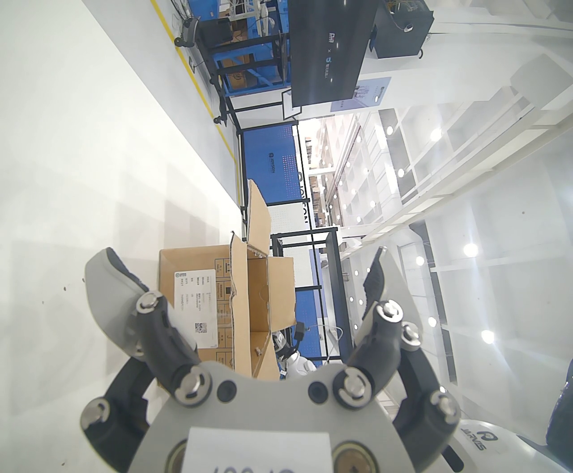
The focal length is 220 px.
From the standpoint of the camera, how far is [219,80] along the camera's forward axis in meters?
2.544

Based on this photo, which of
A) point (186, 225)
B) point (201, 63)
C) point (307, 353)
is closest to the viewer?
point (186, 225)

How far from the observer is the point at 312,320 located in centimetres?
314.1

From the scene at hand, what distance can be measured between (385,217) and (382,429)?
19.293ft

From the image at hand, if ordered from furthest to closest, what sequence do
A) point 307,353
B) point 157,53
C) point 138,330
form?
1. point 307,353
2. point 157,53
3. point 138,330

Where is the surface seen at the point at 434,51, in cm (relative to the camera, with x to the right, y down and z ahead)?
(233.9, -275.6, 285.6)

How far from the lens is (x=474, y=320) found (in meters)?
3.805

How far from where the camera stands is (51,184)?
0.676 ft

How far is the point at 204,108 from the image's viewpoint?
2339 millimetres

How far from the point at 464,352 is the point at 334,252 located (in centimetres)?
484.4

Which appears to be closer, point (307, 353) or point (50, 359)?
point (50, 359)

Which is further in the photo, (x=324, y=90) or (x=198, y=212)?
(x=324, y=90)

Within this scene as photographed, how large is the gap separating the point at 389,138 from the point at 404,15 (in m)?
2.560

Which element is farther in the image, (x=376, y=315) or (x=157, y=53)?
(x=157, y=53)

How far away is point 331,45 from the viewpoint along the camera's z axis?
7.047 feet

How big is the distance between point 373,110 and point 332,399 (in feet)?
15.076

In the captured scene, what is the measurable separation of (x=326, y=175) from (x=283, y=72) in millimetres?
3384

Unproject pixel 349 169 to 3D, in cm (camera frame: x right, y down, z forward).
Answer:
(197.6, -185.8, 555.5)

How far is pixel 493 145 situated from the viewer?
334.3 centimetres

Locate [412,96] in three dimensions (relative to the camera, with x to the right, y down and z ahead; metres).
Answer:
(2.261, -2.356, 3.342)

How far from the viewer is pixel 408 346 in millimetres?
74

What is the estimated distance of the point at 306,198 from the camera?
3545mm

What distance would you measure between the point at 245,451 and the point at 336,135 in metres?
5.850
